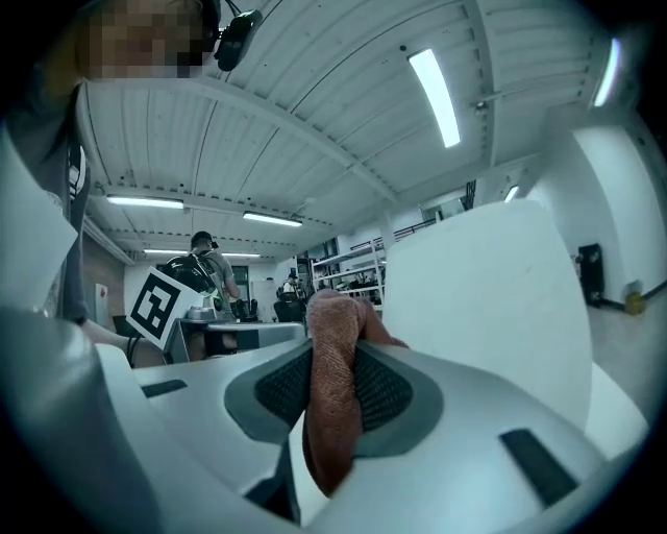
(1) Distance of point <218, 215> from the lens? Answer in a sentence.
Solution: Looking through the camera, point <218, 215> is about 9.0ft away.
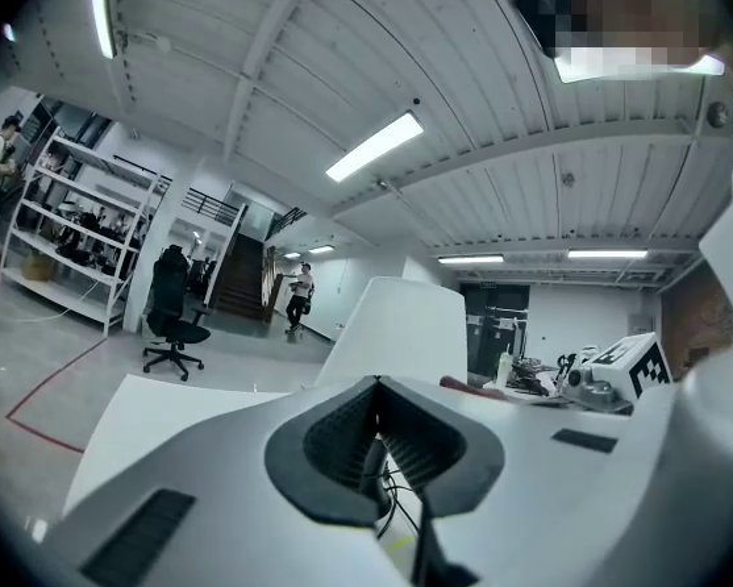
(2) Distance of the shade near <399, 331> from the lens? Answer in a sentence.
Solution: Looking through the camera, the shade near <399, 331> is about 0.7ft away.
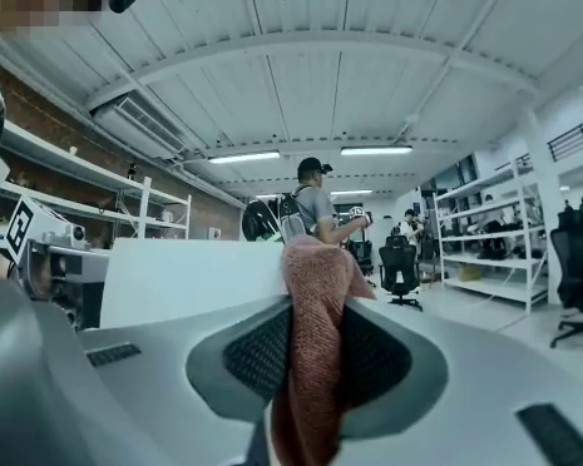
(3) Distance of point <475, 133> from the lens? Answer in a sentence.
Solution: Looking through the camera, point <475, 133> is about 6.8ft away.
